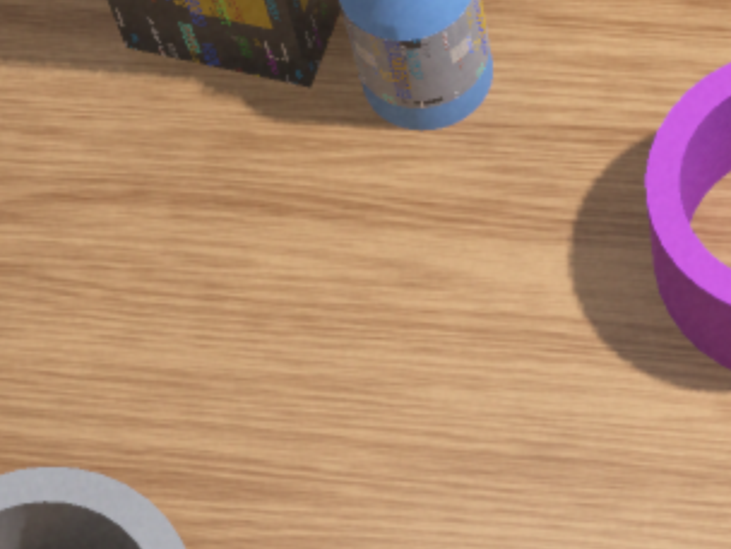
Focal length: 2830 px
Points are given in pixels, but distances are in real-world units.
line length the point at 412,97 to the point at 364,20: 44 millimeters
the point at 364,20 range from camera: 907 millimeters
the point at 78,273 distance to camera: 954 millimeters
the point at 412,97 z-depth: 942 millimeters
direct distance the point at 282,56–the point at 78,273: 100 millimeters
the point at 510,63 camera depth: 969 millimeters
